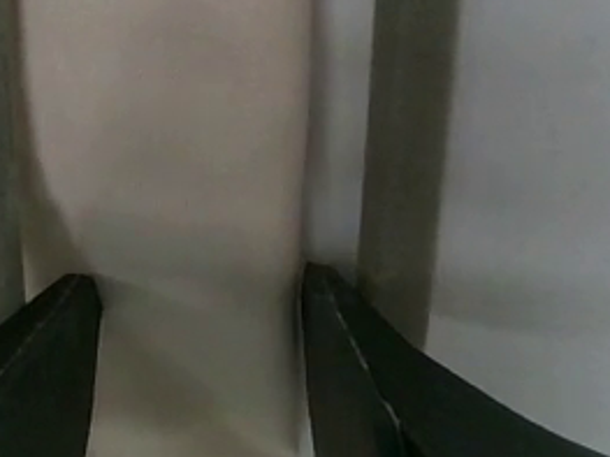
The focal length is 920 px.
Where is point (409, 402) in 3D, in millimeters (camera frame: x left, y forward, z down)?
(-10, 92, 17)

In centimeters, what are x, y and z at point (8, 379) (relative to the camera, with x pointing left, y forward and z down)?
(3.1, 9.6, 1.6)

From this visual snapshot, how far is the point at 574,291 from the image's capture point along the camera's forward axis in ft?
0.439

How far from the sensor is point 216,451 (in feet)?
0.507

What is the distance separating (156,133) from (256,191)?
17mm

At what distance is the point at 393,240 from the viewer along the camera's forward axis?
0.464ft

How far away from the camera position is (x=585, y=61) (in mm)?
123

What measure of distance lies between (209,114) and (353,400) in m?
0.056

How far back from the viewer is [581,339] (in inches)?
5.35

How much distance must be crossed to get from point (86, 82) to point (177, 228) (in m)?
0.026

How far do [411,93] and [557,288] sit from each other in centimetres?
3.5

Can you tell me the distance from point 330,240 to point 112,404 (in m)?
0.046

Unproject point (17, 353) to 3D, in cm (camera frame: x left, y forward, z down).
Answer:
(3.3, 10.4, 1.4)

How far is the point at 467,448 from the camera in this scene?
0.079 metres

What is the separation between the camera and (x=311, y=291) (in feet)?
0.439

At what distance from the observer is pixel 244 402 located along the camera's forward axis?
15.1 centimetres

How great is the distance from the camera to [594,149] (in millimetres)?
126

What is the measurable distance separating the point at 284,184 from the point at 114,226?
0.027 metres
